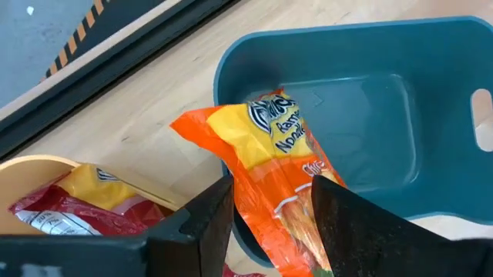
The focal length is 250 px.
The teal plastic bin located at (431, 115), left of the hand or right of it?
=> right
What's the approach-axis offset to the teal plastic bin located at (431, 115) from the fingertips?
=> 12.9 cm
